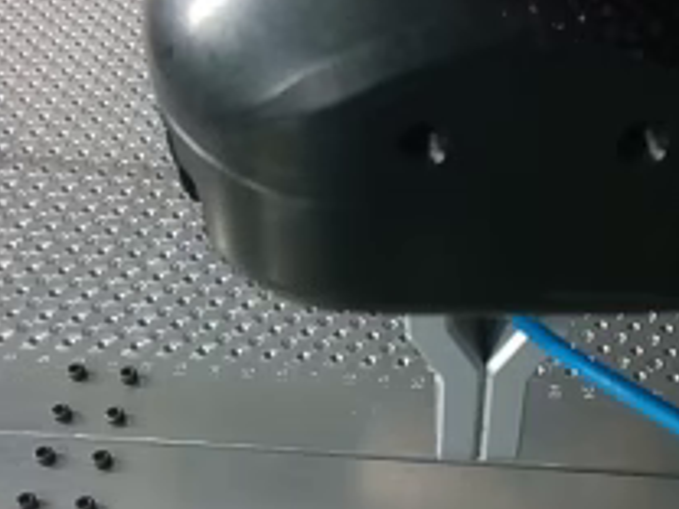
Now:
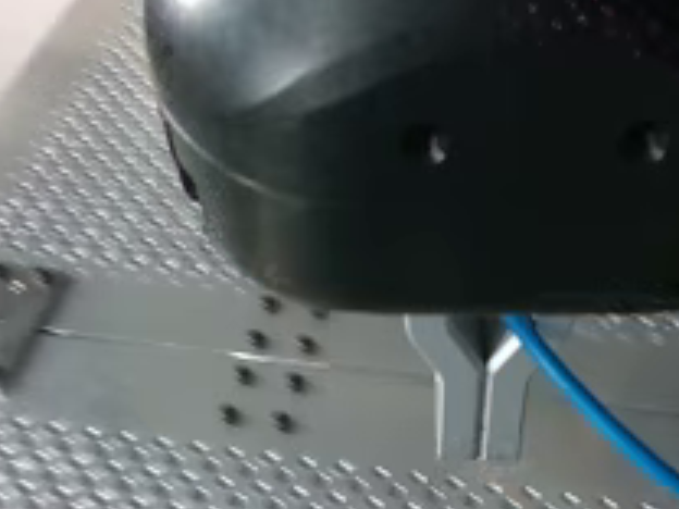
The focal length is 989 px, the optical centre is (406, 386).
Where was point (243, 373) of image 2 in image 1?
[44, 454]
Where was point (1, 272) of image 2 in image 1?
out of view
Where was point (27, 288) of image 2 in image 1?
out of view
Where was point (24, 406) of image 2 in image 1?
out of view
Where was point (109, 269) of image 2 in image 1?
out of view
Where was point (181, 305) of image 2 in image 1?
out of view
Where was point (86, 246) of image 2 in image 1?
out of view
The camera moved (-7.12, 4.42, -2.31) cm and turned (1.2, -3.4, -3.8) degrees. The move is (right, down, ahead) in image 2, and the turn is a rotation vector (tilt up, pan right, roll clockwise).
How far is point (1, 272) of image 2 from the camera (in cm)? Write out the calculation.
Match in image 1: out of view, so can't triangulate
Depth by eye ~ 61.8 cm
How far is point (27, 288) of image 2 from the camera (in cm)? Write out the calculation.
Match in image 1: out of view, so can't triangulate
Depth by eye ~ 61.0 cm
